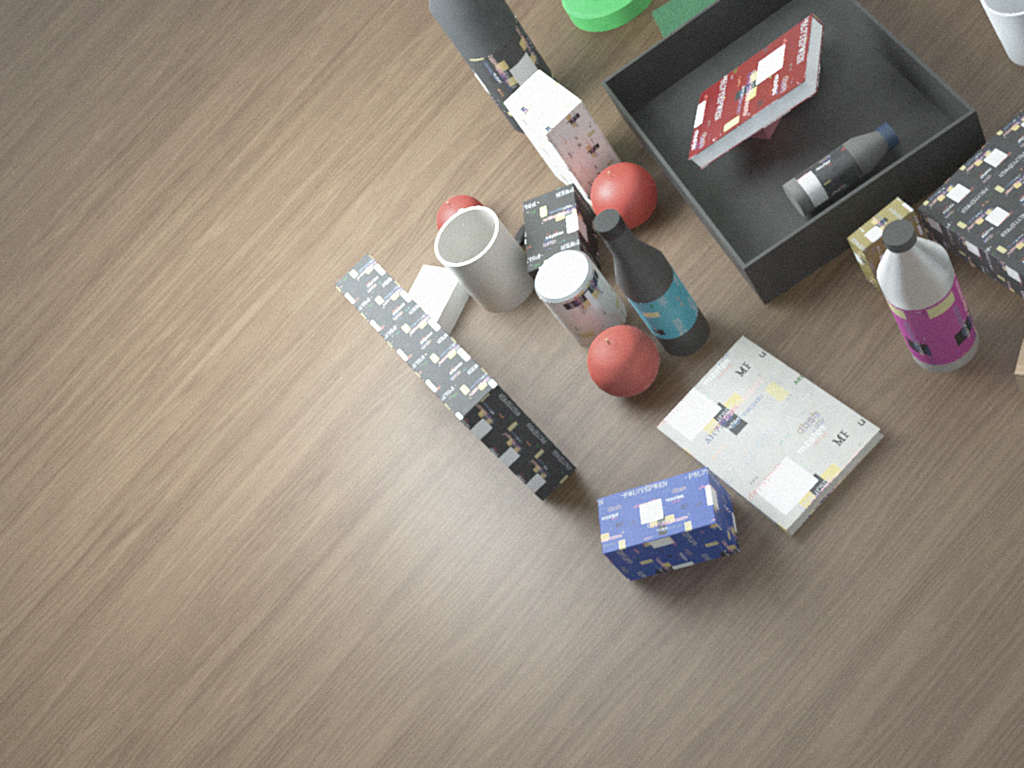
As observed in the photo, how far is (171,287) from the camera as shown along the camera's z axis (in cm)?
209.9

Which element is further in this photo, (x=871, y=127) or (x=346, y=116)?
(x=346, y=116)

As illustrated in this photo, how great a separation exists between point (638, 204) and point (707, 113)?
0.464 feet

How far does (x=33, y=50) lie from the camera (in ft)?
8.883

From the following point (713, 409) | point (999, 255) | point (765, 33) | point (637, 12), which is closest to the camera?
point (999, 255)

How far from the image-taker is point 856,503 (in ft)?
4.521

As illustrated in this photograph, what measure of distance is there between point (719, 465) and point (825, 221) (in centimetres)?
29.7

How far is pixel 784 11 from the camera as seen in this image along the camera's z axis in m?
1.777

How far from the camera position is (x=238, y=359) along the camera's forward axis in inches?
76.33

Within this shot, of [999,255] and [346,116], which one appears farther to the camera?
[346,116]

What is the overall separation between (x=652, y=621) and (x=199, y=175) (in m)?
1.193

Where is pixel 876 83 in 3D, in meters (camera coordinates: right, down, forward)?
(0.443, -0.365, 1.642)

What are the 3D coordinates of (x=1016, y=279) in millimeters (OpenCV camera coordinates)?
(516, -107, 1382)

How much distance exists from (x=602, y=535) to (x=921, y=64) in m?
0.648

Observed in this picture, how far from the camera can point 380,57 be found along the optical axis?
2.148 meters

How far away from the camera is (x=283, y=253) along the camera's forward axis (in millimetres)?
2013

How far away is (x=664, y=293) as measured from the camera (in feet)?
4.863
